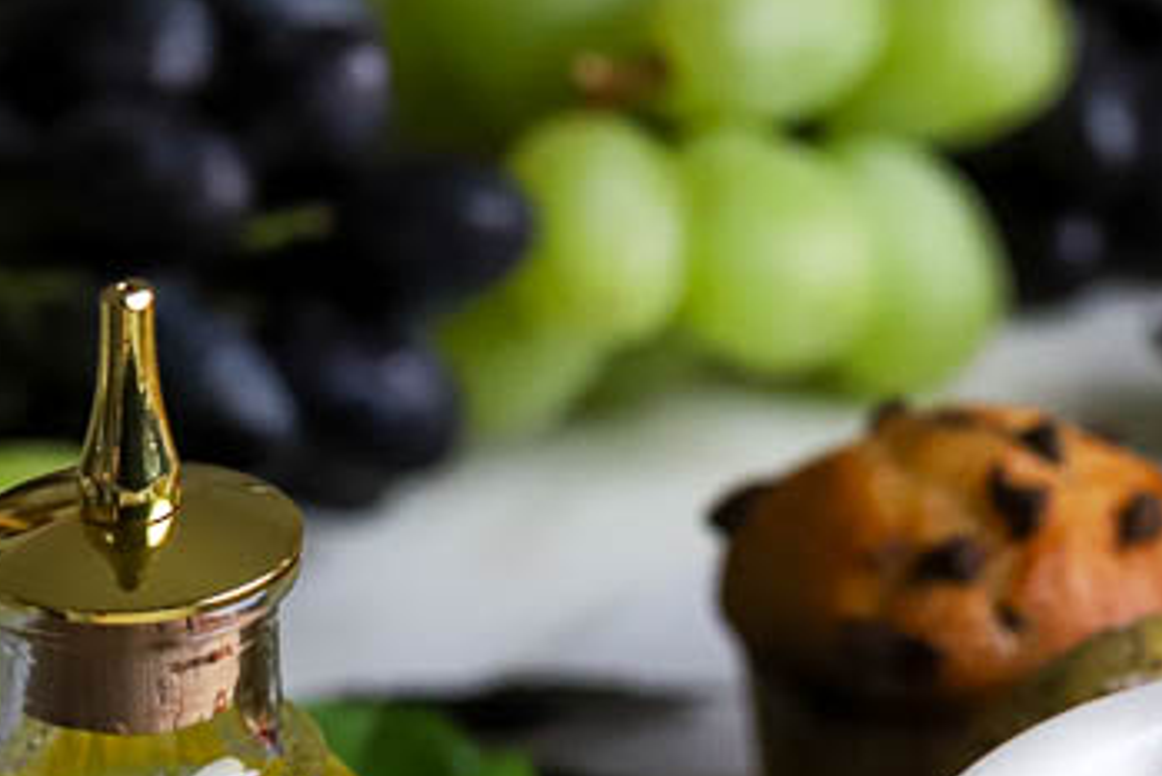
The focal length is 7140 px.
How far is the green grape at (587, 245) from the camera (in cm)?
81.1
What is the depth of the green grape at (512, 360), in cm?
82.8
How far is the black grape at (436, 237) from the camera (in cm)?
79.4
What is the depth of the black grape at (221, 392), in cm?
78.3
